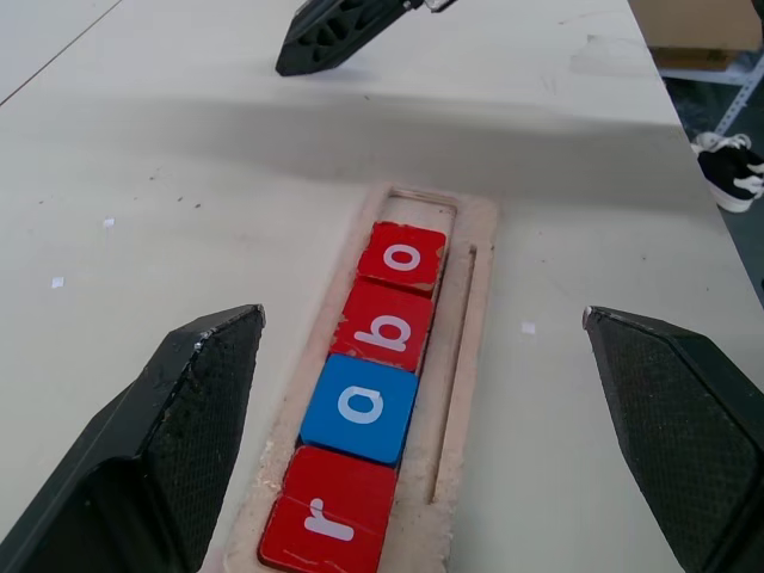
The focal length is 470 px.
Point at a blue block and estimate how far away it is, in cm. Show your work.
Position in the image: (362, 402)
Opposite edges: (313, 395), (409, 421)
Size in pixels = √((409 − 313)² + (421 − 395)²) = 99 px
Physical size ≈ 3.2 cm
Depth = focal length × physical size ÷ size in pixels = 470 × 3.2 ÷ 99 = 15.2 cm
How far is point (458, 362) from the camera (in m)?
0.167
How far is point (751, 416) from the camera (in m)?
0.061
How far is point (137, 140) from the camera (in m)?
0.255
